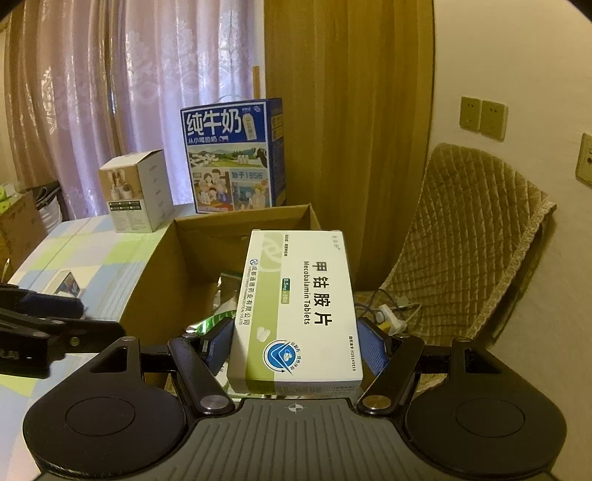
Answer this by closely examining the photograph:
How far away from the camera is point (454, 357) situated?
0.233 ft

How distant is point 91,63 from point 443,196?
180.1cm

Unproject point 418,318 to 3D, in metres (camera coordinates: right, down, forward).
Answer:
(0.368, 0.182, 0.743)

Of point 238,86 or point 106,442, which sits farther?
point 238,86

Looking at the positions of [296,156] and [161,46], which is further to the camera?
[161,46]

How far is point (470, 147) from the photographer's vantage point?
569 millimetres

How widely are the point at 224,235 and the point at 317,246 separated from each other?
27.5 cm

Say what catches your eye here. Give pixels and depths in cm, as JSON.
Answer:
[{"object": "quilted tan chair", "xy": [473, 236], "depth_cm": 53.5}]

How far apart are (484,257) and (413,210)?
0.41m

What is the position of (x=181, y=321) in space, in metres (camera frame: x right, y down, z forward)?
(-0.161, 0.094, 0.371)

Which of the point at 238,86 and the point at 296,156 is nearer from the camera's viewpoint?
the point at 296,156

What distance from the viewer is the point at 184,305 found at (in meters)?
0.39

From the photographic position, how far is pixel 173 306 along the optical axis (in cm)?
34.9

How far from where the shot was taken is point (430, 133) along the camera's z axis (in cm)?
73.1

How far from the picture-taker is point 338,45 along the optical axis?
1.847 ft

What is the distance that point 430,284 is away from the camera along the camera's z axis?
705 mm

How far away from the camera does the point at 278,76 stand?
0.60 metres

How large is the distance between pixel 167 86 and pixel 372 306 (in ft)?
4.77
